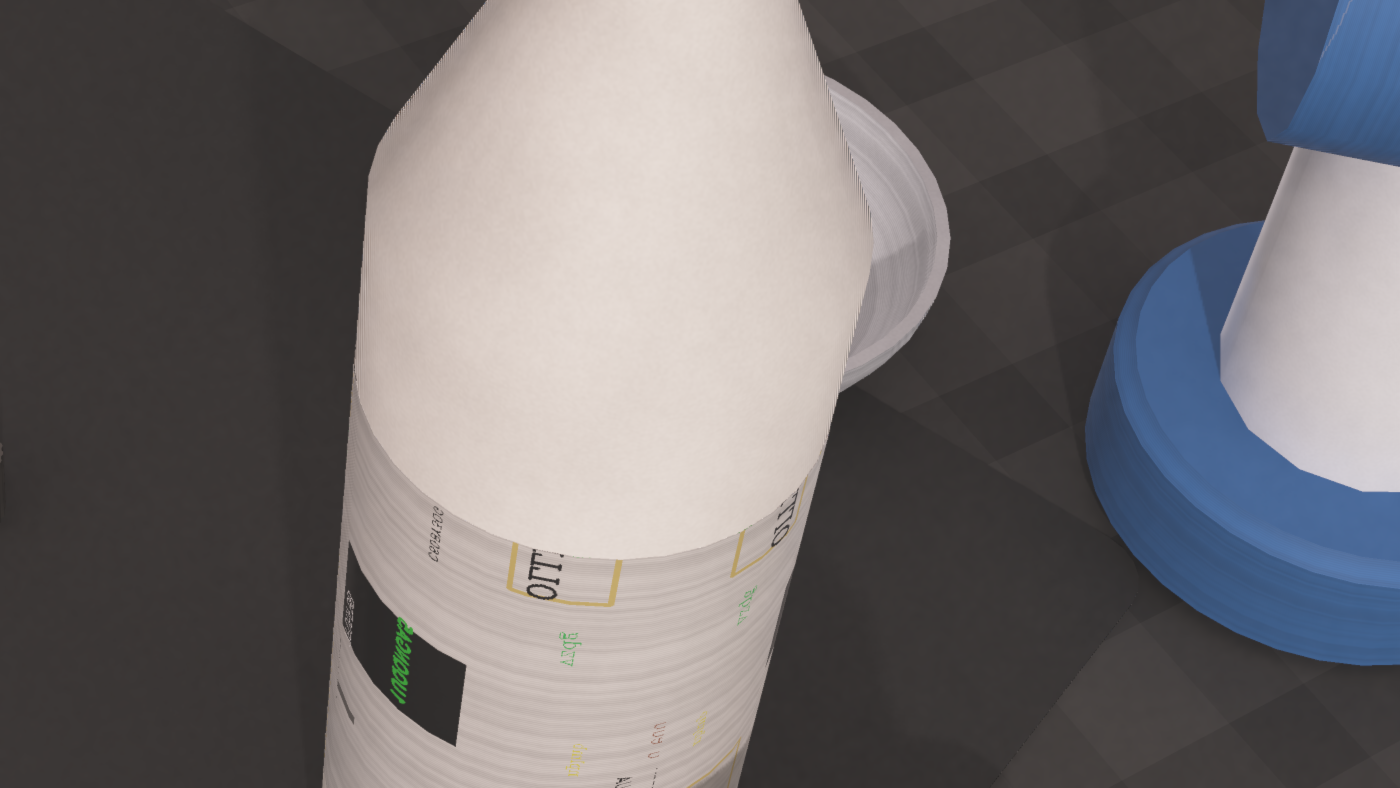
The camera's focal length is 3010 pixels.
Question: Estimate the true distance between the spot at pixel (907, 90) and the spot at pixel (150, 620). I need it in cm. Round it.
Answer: 25 cm.

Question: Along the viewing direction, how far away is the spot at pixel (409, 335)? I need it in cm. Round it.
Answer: 44 cm.

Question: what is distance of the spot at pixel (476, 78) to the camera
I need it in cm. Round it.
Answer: 42 cm.

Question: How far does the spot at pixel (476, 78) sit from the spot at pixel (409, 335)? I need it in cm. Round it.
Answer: 4 cm.

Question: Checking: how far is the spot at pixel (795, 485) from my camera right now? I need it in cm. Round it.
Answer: 46 cm.

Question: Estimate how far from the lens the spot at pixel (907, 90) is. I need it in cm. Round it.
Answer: 76 cm.

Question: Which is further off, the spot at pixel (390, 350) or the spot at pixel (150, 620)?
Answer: The spot at pixel (150, 620).

